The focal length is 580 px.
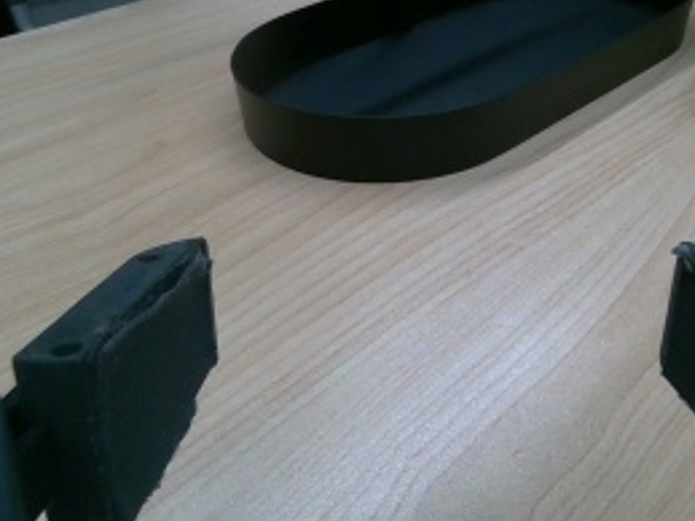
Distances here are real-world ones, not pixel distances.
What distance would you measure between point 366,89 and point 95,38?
0.224 m

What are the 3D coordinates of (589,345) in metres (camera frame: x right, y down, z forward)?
(0.073, 0.025, 0.172)

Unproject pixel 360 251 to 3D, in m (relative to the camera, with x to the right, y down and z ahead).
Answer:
(0.005, -0.004, 0.215)

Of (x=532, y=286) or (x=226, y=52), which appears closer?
(x=532, y=286)

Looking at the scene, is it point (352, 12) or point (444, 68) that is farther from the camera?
point (352, 12)

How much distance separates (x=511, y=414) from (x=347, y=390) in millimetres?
46

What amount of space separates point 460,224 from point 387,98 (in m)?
0.113

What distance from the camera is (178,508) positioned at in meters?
0.148

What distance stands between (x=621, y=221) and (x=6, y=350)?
0.218 m

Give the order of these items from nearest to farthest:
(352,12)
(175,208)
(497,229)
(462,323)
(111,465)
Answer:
(111,465) < (462,323) < (497,229) < (175,208) < (352,12)

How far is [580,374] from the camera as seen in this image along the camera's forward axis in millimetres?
164

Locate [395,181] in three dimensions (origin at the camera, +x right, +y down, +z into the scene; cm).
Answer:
(2.1, -3.4, 24.6)

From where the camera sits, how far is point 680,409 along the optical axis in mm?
152

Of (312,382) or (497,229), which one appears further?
(497,229)

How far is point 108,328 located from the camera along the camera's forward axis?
0.231 ft

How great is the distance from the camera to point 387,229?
0.223 meters

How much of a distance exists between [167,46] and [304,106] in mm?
145

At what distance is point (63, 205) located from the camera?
25.7 cm

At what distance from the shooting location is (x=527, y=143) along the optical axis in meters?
0.261

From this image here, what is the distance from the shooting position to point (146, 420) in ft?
0.253

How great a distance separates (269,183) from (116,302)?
0.183 meters

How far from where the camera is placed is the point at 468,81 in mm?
312

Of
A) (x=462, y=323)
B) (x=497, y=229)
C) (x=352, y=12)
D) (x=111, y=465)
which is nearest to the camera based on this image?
(x=111, y=465)
